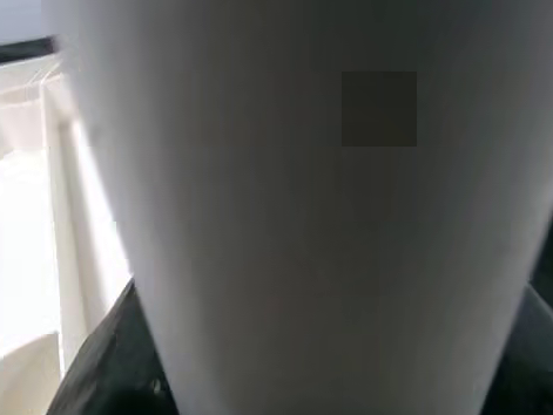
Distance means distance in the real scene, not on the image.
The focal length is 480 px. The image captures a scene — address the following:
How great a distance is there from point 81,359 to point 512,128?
6.0 cm

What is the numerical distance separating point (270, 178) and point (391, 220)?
13mm

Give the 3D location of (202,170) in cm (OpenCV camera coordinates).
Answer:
(-0.8, -0.4, 4.9)

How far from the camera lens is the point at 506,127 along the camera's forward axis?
0.047 metres

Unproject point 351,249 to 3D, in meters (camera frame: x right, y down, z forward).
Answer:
(0.008, 0.004, 0.051)

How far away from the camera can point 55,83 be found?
30.7 centimetres

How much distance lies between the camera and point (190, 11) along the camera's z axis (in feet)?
0.138

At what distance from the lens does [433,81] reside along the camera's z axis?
0.044 metres

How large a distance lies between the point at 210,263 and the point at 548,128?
3.9cm

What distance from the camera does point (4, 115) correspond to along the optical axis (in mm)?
300

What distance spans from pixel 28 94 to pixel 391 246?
0.313m

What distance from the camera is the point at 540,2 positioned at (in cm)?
4.2

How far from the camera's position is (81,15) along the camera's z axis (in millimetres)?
47

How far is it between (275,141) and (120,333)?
36 millimetres

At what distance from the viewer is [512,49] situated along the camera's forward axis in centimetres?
4.3

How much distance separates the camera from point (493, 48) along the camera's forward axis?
0.043 metres

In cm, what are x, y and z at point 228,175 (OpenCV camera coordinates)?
(-0.5, -0.3, 4.9)

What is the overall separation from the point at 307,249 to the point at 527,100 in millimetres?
26
